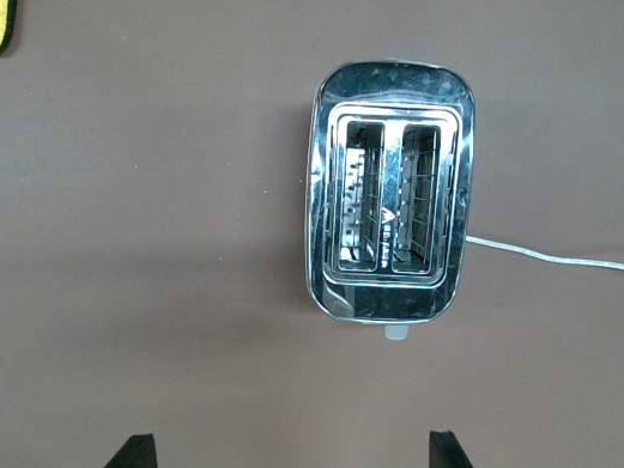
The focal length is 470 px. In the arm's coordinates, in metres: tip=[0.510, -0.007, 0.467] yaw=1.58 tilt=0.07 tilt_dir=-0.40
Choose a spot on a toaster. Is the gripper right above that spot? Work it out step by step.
Toaster: pixel (391, 204)
Spot straight below the gripper: (317, 280)
Error right in the picture ≈ 0.070 m
Error up in the picture ≈ 0.074 m
Picture right, in the arm's axes = (cos(yaw), sin(yaw)) = (cos(1.58), sin(1.58)) = (-0.009, 1.000)
Picture up, in the arm's axes = (-sin(yaw), cos(yaw)) = (-1.000, -0.009)
Move = error right · picture right + error up · picture up = 0.070 · (-0.009, 1.000) + 0.074 · (-1.000, -0.009) = (-0.075, 0.069) m
Goal = tip + move = (0.510, -0.007) + (-0.075, 0.069) = (0.435, 0.062) m
Length of the move = √((-0.075)² + 0.069²) = 0.102 m
Lined up (within 0.02 m)? 0.102 ≥ 0.02, so no
